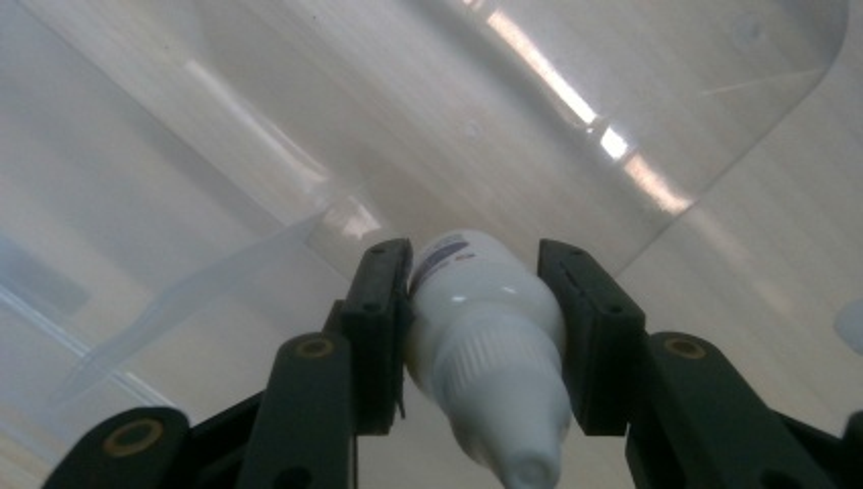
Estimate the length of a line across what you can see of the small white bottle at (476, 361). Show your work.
True size ≈ 2.8 cm
Opposite edges: (408, 366), (561, 355)
Apparent size = √((561 − 408)² + (366 − 355)²) = 153 px
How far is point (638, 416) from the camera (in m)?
0.07
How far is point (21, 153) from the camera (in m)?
0.16
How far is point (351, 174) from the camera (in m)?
0.16
